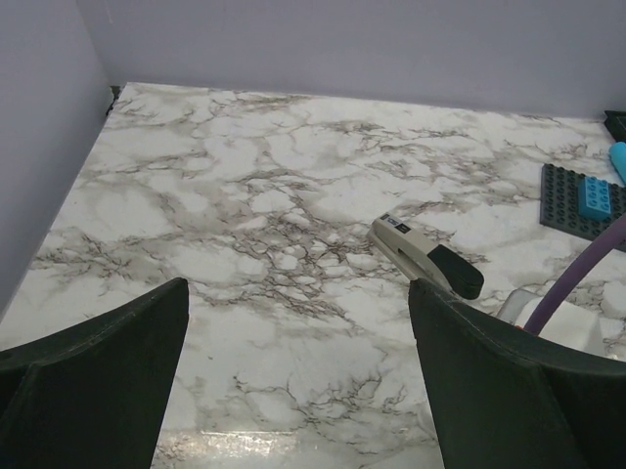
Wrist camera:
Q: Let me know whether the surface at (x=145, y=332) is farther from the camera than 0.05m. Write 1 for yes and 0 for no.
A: 1
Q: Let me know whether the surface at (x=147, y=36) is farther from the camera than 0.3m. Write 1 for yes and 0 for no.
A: 1
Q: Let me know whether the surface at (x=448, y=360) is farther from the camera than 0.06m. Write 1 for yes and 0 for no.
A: 1
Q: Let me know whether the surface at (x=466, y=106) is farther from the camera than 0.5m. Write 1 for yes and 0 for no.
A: 1
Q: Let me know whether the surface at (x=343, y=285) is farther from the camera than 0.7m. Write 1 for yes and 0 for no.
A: 0
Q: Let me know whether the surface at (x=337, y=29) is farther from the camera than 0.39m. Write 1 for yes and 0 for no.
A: 1
